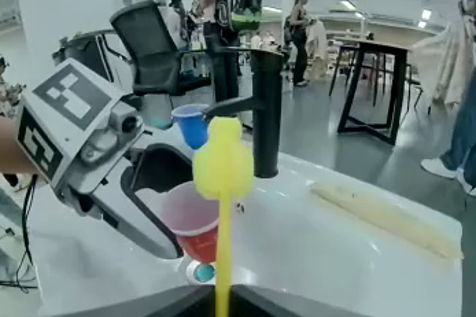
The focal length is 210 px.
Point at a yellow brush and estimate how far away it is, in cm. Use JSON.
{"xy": [221, 163], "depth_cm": 13.3}
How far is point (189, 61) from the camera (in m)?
1.292
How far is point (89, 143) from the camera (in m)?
0.148
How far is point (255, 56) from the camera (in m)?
0.227
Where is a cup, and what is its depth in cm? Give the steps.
Location: (188, 214)
Edge pixels: (189, 183), (189, 254)
Span in the image = 254 − 183 = 71 px
True span ≈ 7.2 cm
Depth = focal length × true span / span in the image = 210 × 7.2 / 71 = 21.3 cm
